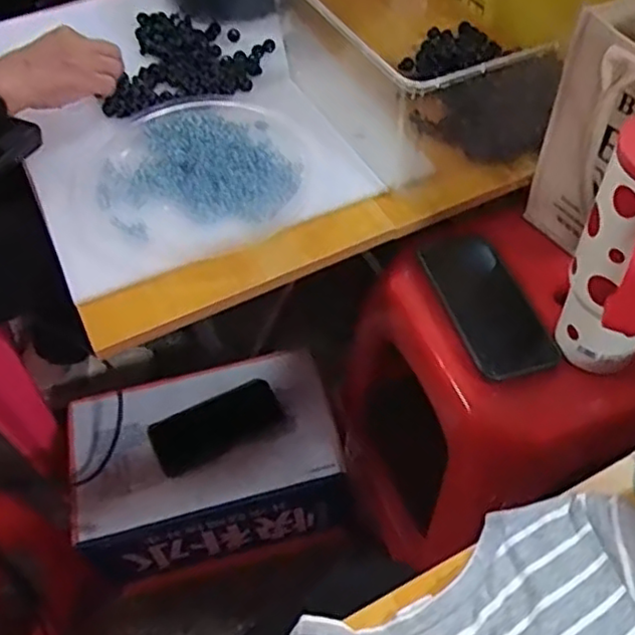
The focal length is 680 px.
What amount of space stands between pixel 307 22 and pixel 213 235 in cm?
33.1

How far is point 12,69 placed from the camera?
639 mm

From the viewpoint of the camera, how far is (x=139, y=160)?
696 mm

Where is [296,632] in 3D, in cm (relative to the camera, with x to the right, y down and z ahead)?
(-1.2, 18.0, 38.6)

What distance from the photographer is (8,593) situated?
0.843m

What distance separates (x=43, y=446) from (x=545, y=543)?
0.736 meters

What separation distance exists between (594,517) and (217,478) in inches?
20.06

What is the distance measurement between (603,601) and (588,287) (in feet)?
0.762

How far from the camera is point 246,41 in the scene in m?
0.834

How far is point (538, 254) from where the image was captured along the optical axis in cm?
70.3

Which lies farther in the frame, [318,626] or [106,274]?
[106,274]

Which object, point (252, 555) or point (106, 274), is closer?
point (106, 274)

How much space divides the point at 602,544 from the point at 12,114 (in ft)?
2.045

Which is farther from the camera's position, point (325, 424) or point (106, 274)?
point (325, 424)

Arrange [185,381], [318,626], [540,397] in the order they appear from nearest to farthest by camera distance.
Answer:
[318,626] → [540,397] → [185,381]

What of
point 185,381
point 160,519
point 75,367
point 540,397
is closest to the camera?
point 540,397

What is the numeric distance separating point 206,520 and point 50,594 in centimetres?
23.1

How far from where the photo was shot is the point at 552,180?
2.138ft

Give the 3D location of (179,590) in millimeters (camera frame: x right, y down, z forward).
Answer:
(-184, 364, 904)

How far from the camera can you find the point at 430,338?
62.5cm

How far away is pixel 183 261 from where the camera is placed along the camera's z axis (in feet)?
2.089

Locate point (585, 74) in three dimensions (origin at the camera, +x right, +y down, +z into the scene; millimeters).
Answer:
(230, -209, 581)

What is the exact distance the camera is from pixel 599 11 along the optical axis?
54.5cm
